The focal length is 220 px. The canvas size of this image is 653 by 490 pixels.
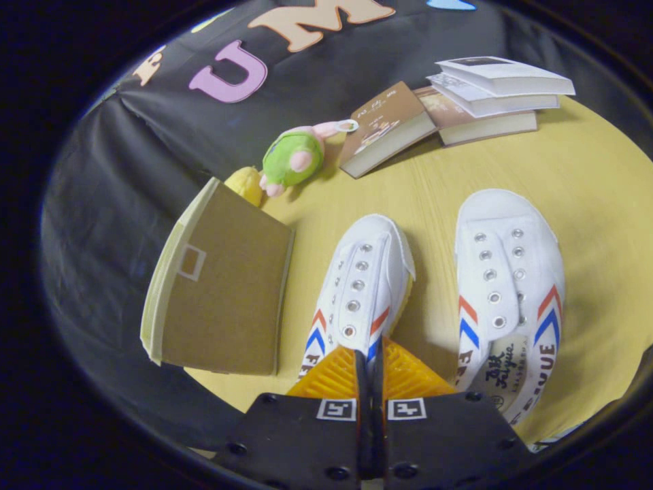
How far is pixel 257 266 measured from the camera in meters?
0.313

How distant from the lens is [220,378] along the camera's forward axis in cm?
35.5

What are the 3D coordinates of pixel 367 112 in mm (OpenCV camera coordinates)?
(71, -329, 397)

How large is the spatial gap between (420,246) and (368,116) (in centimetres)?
33.7

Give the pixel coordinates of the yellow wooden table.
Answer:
(604, 225)

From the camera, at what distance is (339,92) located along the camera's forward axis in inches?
23.37

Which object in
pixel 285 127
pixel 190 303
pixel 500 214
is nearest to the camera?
pixel 500 214

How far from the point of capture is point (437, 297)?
192 mm

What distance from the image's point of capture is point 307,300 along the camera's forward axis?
0.304 meters

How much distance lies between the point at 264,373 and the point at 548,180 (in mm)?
457

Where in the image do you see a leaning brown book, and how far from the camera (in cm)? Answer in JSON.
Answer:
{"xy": [386, 130], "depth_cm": 28.1}

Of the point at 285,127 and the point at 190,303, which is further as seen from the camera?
the point at 285,127

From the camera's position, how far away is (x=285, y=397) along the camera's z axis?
0.070 meters

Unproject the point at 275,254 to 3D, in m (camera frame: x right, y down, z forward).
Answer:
(-0.082, 0.016, 0.348)

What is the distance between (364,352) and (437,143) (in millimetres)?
334

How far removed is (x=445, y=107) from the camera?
0.268m

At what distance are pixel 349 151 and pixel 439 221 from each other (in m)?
0.212

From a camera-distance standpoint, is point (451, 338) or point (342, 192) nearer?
point (451, 338)

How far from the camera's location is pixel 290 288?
1.116 ft

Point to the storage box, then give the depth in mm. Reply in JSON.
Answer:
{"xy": [221, 286], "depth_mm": 254}
